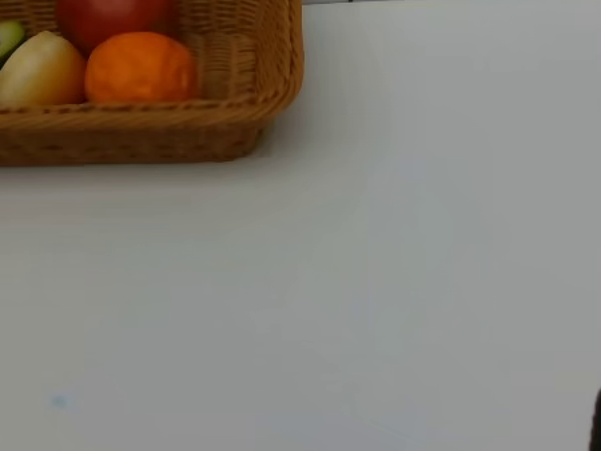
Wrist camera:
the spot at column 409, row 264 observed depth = 18.5 in
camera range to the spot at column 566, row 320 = 17.3 in
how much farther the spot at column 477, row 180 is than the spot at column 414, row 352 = 3.6 in
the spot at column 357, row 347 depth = 16.9 in
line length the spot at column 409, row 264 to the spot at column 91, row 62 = 9.4 in
